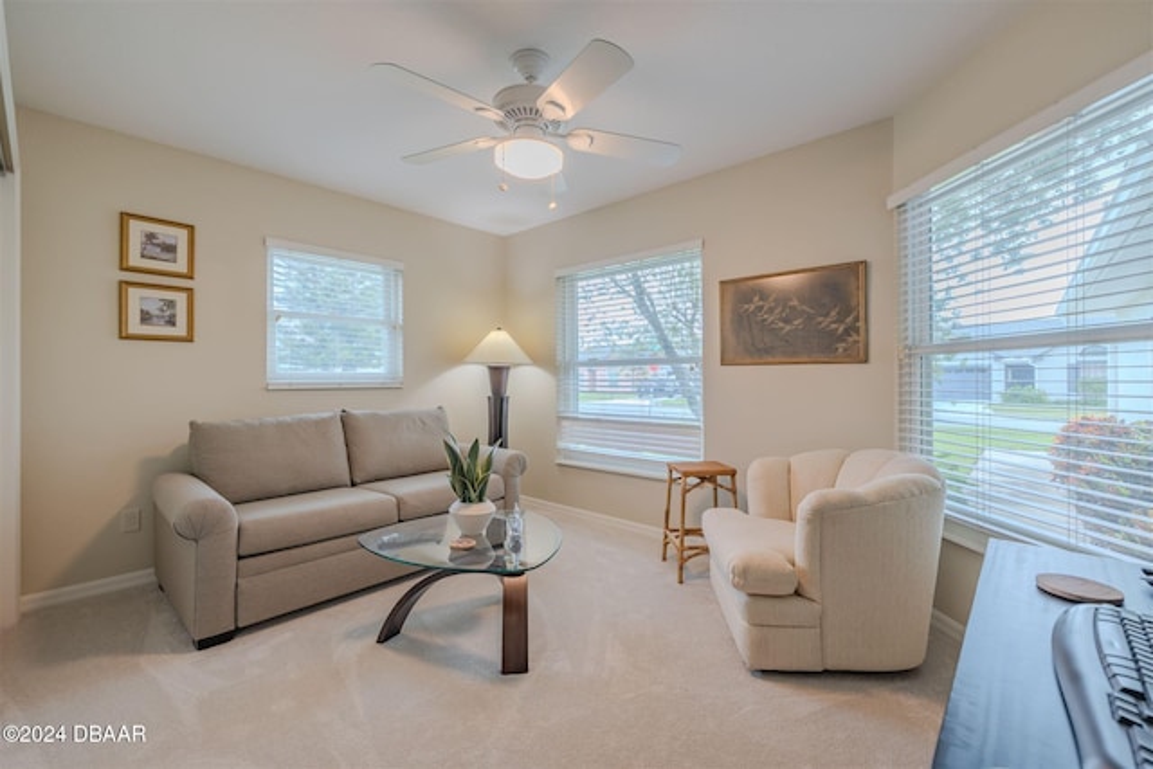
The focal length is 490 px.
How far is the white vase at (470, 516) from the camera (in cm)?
230.1
